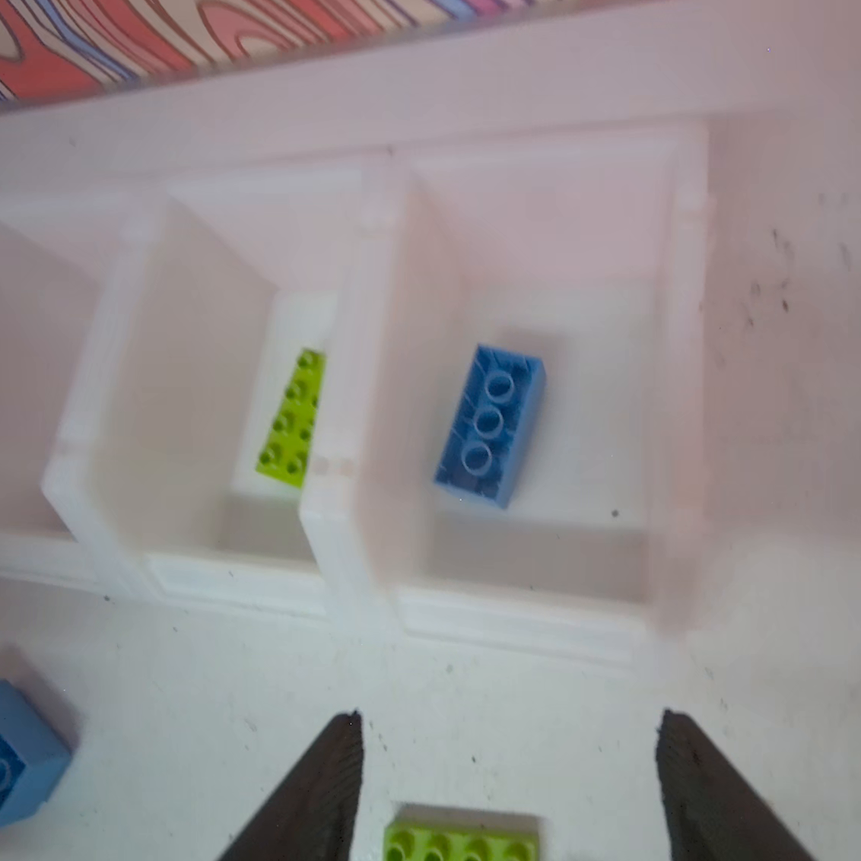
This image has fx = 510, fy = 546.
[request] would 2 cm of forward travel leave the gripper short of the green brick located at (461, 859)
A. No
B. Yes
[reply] B.
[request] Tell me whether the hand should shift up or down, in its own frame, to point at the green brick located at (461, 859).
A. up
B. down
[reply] B.
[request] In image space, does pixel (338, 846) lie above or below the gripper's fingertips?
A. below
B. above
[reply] A.
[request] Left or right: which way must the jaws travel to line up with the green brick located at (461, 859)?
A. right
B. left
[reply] B.
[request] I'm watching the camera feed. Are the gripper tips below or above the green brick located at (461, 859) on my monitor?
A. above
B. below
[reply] A.
